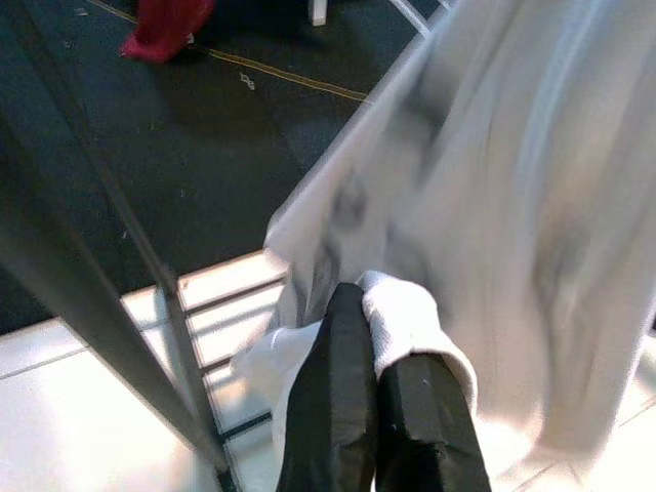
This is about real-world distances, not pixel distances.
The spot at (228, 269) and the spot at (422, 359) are 80.5 centimeters apart.
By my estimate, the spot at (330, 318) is 7.9 centimeters from the camera.
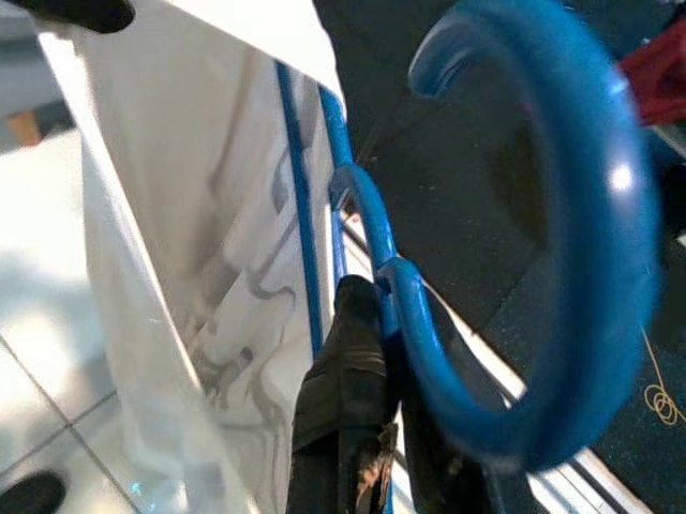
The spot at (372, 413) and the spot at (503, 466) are 2.1 centimeters apart.
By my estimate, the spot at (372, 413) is 6.5 centimeters from the camera.
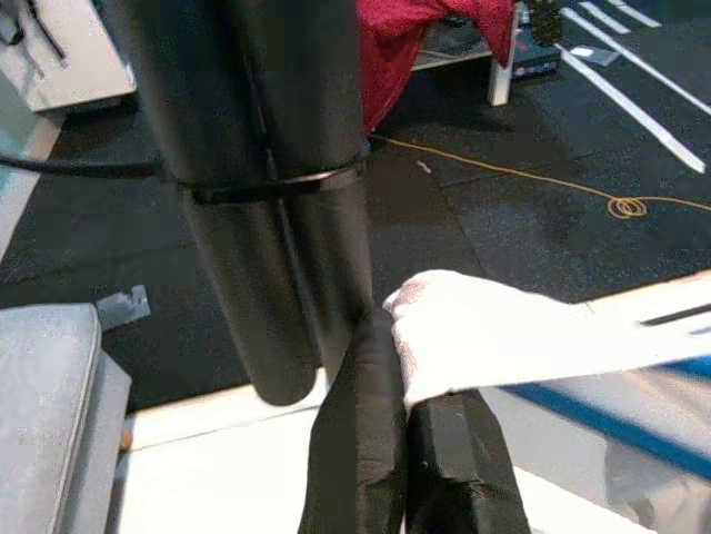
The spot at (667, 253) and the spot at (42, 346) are 121.9 centimeters apart.
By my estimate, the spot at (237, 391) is 89.0 centimeters from the camera.
